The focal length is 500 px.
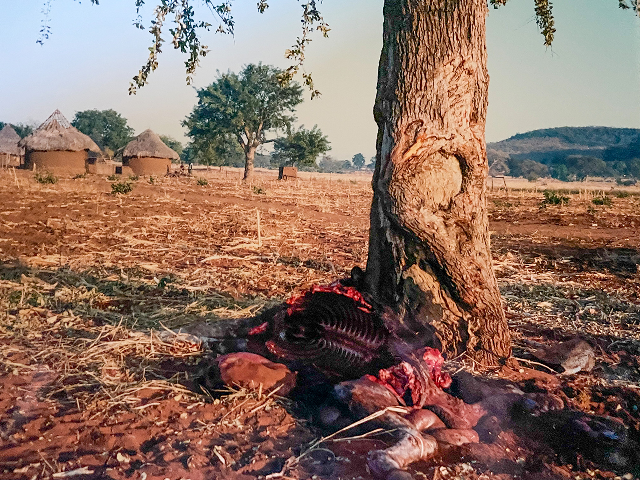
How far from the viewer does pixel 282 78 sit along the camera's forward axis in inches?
170

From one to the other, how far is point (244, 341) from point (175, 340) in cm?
54

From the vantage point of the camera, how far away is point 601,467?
7.40ft

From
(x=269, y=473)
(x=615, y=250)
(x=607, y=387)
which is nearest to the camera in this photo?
(x=269, y=473)

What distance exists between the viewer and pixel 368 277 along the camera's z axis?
367 centimetres

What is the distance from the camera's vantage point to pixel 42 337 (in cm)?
362

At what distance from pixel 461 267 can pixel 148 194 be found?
14.1m

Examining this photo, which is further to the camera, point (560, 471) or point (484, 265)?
point (484, 265)

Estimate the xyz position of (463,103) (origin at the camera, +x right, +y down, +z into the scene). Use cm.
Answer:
(93, -89, 325)

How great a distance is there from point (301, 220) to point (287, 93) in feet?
89.1

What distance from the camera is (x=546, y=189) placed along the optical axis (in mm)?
30656

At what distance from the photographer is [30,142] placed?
28438 millimetres

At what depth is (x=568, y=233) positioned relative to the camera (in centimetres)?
948

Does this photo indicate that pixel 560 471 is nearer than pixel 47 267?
Yes

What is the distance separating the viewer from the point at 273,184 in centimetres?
2711

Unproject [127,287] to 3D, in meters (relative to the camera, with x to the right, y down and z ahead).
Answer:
(-1.94, 0.47, 5.06)

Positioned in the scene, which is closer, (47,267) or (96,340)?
(96,340)

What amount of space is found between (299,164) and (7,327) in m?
36.5

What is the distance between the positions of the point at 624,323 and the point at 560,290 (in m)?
1.04

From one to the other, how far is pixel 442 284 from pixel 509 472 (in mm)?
1393

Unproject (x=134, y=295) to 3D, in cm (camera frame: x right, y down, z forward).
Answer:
(-176, 53, 478)

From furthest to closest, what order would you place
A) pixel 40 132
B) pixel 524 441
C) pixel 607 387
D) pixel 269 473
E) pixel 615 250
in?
1. pixel 40 132
2. pixel 615 250
3. pixel 607 387
4. pixel 524 441
5. pixel 269 473

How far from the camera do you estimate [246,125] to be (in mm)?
35156
